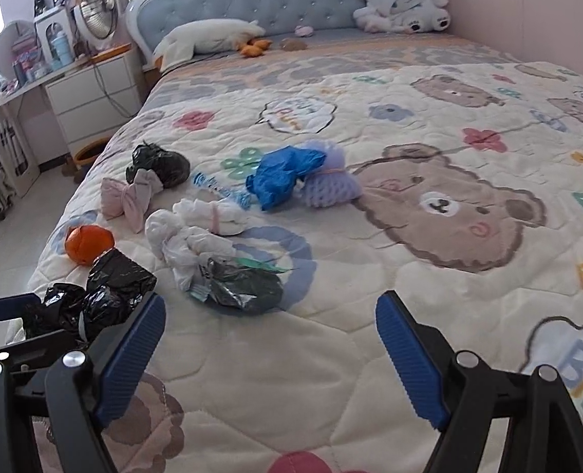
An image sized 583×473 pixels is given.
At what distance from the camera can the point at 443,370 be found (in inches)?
3.01

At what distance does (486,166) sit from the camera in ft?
1.194

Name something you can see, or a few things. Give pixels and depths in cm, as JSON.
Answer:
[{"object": "wrapper", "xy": [239, 287], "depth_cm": 21.6}, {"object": "black bag", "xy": [100, 293], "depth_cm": 20.8}]

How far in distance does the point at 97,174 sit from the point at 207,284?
0.386 meters

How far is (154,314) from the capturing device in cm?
10.9

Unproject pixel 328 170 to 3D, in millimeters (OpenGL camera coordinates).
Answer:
(38, 67, -315)

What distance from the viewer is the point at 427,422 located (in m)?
0.161

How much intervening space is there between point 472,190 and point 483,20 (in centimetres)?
181.8

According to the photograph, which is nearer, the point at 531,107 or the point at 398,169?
the point at 398,169

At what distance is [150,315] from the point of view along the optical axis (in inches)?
4.15

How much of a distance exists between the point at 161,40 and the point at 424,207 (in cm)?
185.3

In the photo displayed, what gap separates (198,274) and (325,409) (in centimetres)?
14.3

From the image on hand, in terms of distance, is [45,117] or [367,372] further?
[45,117]

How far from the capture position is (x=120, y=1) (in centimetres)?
149.7

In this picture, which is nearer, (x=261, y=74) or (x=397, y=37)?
(x=261, y=74)

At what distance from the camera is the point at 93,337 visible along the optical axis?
190 millimetres

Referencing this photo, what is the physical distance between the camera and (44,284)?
0.265 m

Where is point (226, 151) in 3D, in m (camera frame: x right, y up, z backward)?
(-0.098, 0.130, -0.463)
